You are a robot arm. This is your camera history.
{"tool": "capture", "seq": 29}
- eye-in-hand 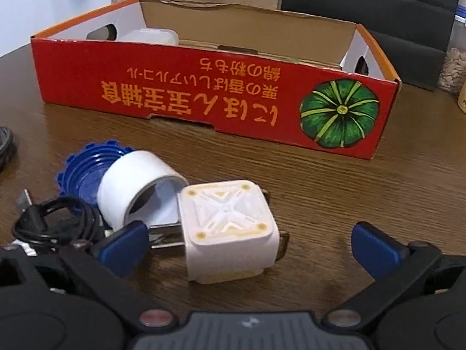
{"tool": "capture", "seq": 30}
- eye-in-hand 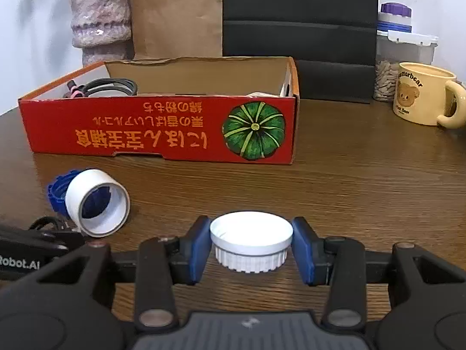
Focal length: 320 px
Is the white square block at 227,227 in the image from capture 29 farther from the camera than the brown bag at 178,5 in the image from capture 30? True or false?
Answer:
false
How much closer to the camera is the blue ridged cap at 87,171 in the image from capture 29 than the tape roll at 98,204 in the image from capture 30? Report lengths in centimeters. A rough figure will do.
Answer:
4cm
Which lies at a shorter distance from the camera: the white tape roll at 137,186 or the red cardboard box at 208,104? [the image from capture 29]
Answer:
the white tape roll
